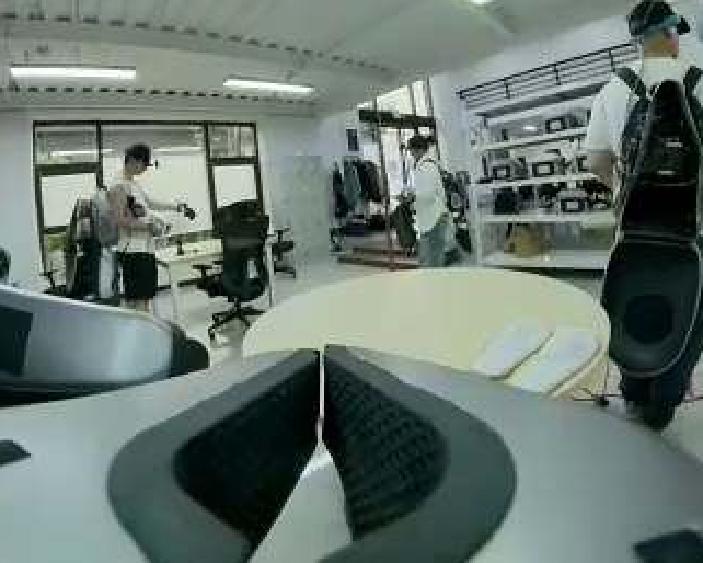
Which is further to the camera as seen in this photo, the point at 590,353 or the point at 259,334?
the point at 259,334

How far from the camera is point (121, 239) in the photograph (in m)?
2.033

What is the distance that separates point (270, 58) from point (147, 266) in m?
2.521

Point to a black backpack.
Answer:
(658, 202)

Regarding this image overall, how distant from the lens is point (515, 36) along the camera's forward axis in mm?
2804

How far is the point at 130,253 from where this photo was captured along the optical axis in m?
2.055

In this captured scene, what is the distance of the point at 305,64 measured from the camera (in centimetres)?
325.6

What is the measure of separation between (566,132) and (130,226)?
370.5 cm

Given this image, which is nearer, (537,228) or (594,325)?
(594,325)

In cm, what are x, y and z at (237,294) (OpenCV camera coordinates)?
(-92.0, 13.1, 267.5)

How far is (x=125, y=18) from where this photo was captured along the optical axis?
6.014 feet

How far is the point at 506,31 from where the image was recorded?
271.3 centimetres

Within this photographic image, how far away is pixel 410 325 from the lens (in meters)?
0.936

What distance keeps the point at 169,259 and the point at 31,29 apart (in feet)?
7.518

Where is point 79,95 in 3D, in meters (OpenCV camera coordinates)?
(-3.516, -2.182, 3.000)

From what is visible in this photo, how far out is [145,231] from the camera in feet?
6.790

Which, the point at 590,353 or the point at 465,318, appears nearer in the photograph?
the point at 590,353

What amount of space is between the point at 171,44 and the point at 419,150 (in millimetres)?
2525
